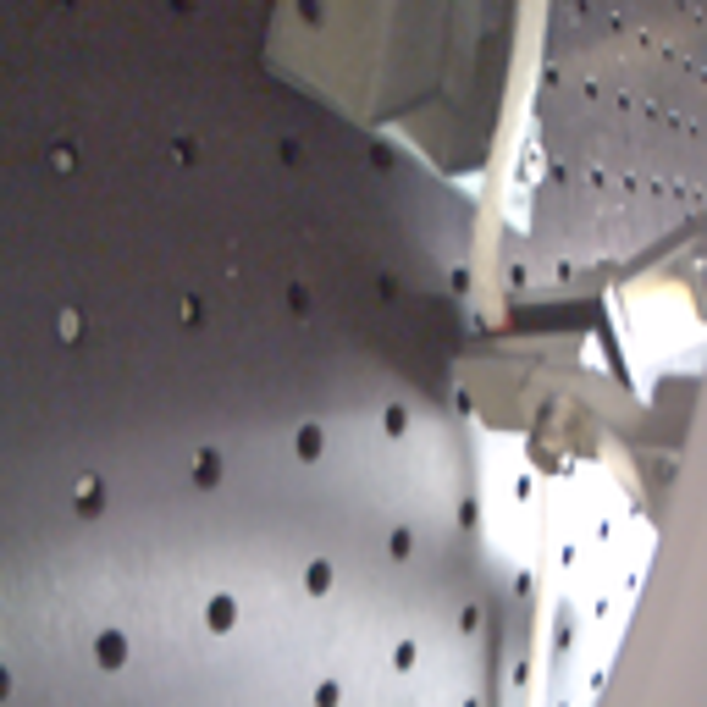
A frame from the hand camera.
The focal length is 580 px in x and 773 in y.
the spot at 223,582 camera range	11.8 cm
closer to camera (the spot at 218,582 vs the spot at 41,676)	the spot at 41,676
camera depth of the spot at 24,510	9.4 cm
